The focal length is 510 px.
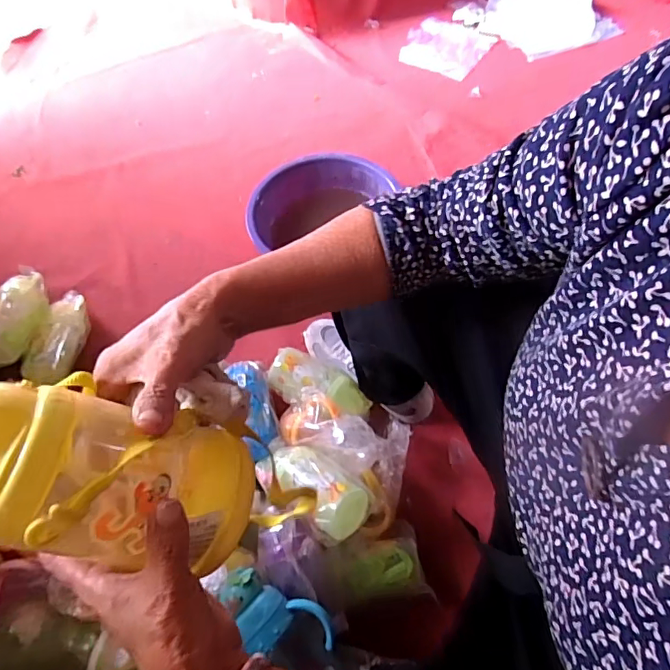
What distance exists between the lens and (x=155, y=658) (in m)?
0.270

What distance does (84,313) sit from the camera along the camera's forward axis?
981 mm

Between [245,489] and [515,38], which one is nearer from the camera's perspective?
[245,489]

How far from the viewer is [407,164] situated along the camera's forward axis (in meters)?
1.073

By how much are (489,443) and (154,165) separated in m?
0.999

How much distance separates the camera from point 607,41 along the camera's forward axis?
1.293m

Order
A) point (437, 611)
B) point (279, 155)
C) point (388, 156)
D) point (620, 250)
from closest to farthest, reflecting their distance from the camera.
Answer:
1. point (620, 250)
2. point (437, 611)
3. point (388, 156)
4. point (279, 155)

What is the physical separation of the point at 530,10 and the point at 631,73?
1.442 meters

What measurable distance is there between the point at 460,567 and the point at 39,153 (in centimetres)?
126.6

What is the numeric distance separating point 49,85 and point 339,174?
3.775ft

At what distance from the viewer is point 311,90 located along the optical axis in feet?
4.244

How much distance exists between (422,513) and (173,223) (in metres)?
0.769

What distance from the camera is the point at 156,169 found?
3.792ft

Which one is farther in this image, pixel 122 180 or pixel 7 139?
pixel 7 139

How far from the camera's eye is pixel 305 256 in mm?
372

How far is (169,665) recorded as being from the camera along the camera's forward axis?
26.9 cm

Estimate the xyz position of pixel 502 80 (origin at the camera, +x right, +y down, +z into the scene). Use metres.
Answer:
(0.424, -0.644, 1.251)

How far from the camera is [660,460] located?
0.203 meters

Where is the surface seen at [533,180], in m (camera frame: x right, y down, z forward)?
(0.114, -0.088, 0.283)

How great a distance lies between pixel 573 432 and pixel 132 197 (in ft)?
3.537

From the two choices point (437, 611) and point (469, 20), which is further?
point (469, 20)

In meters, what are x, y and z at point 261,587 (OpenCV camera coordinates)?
(-0.085, 0.295, 0.608)

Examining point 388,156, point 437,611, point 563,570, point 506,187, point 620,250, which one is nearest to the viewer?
point 620,250
